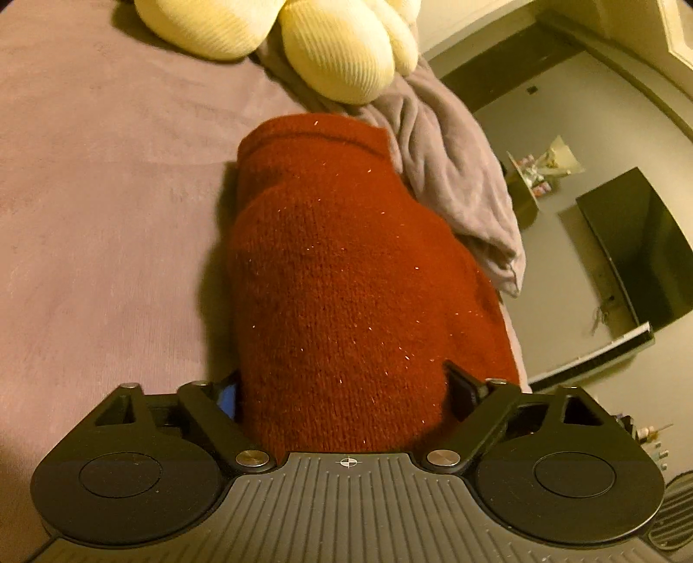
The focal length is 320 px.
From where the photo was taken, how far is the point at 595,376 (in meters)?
1.251

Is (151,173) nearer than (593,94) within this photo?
Yes

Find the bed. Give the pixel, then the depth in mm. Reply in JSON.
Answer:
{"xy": [100, 208], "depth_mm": 123}

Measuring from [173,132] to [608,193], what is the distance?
7.341 feet

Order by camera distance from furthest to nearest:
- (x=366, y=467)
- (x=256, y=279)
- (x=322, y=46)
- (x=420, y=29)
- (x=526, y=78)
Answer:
(x=526, y=78), (x=420, y=29), (x=322, y=46), (x=256, y=279), (x=366, y=467)

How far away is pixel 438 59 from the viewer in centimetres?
291.5

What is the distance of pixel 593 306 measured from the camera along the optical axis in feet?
4.833

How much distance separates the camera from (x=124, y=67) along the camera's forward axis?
160 mm

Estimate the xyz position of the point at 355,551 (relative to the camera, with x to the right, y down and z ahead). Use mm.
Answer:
(1, 41, 38)

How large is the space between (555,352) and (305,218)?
1.926 metres

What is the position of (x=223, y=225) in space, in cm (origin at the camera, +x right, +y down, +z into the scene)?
(-7.3, -3.6, 18.0)

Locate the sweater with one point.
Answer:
[347,277]

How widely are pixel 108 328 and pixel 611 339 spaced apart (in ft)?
6.569

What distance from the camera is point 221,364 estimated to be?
144mm

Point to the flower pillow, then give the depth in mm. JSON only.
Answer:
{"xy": [338, 52], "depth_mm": 287}

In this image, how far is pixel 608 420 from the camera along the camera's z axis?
0.061m

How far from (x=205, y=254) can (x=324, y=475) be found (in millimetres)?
140

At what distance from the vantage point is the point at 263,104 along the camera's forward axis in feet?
0.891

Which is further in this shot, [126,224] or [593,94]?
[593,94]

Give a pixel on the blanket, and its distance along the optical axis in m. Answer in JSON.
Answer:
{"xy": [451, 165], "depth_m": 0.412}

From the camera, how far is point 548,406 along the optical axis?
7.5 centimetres
